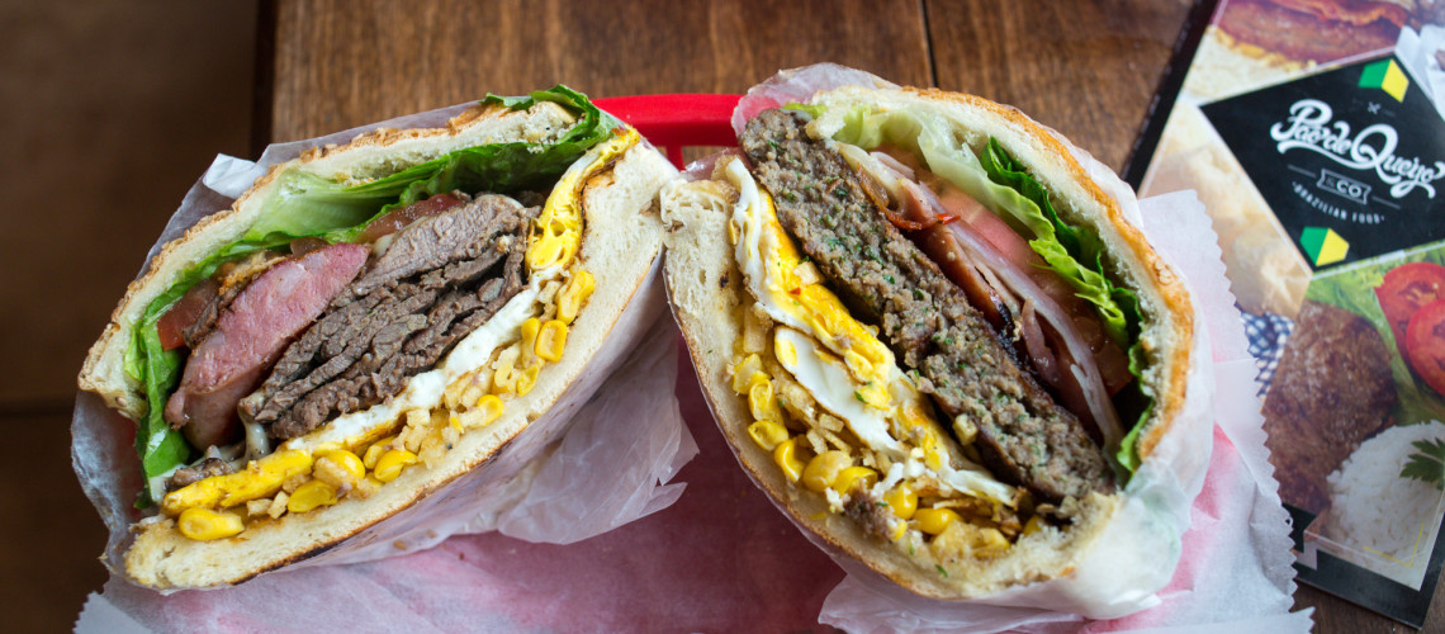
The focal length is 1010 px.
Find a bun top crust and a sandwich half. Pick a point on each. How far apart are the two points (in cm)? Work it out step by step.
Bun top crust: at (250, 206), depth ≈ 19.6 cm
Sandwich half: at (370, 330), depth ≈ 19.2 cm
Difference in the image plane ≈ 3.5 cm
Depth difference = 19.6 - 19.2 = 0.4 cm
Distance = √(difference in the image plane² + depth difference²) = √(3.5² + 0.4²) = 3.5 cm
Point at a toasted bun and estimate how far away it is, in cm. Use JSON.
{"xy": [375, 155], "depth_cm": 20.2}
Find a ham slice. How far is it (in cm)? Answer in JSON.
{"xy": [256, 339], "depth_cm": 18.8}
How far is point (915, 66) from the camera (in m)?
0.28
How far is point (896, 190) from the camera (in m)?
0.19
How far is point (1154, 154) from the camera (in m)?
0.27
